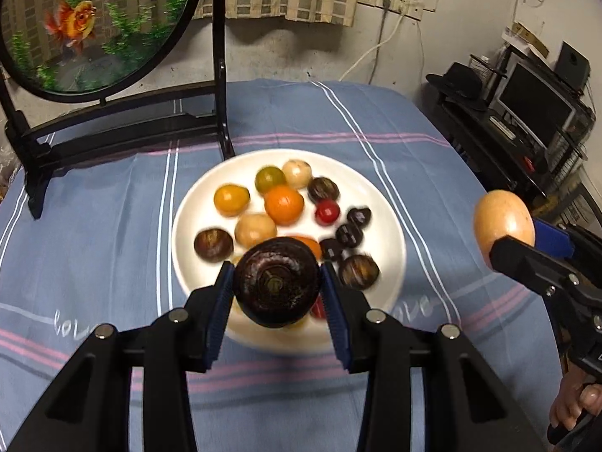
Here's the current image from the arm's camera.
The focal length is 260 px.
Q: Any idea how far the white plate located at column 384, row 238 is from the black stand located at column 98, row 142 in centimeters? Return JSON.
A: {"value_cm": 42.6}
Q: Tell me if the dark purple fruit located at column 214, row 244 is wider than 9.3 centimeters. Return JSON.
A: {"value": false}
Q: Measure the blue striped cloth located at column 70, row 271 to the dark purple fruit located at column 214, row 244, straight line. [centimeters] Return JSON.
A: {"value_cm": 19.5}
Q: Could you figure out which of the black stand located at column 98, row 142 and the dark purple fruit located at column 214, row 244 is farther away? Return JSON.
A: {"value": "black stand"}
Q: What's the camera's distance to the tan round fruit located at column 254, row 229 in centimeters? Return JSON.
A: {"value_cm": 26.2}
